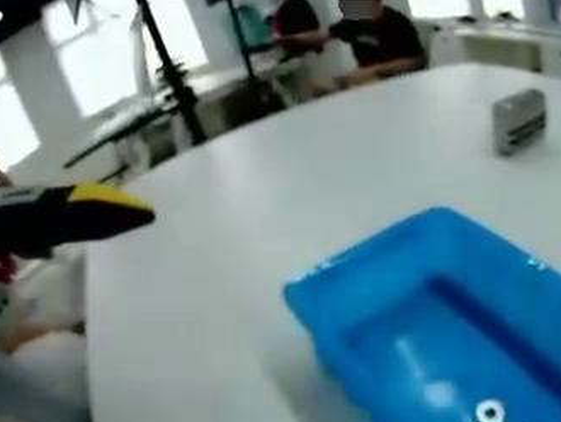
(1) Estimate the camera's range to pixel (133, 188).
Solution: Around 25.5 inches
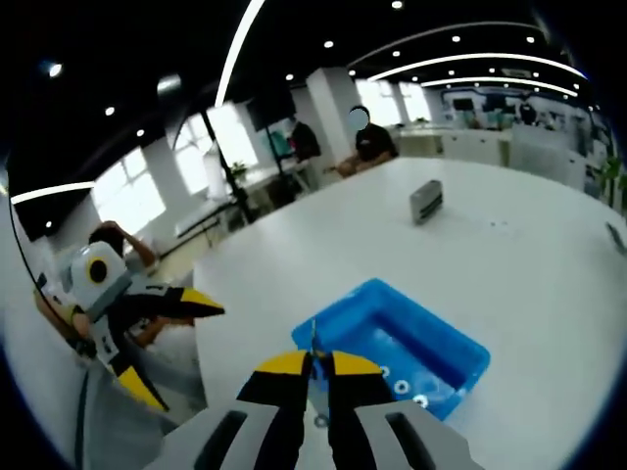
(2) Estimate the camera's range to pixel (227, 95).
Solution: Around 113.6 inches
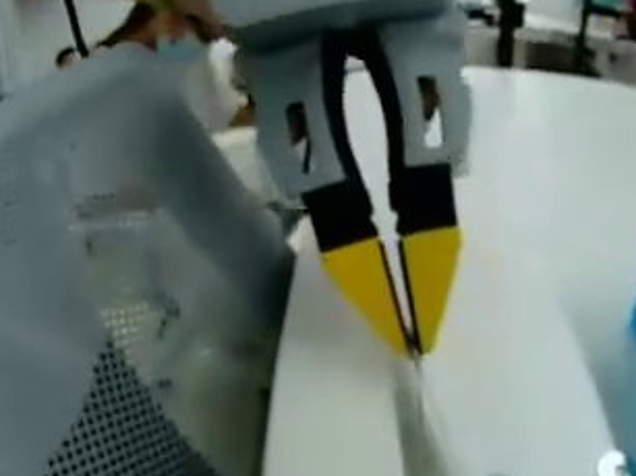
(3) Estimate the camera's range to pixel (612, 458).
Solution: Around 4.4 inches
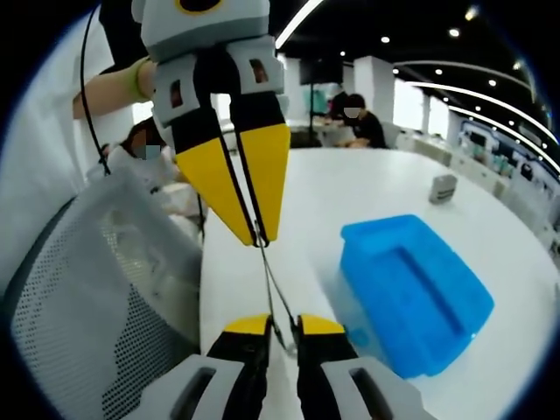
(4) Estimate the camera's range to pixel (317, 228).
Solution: Around 10.8 inches
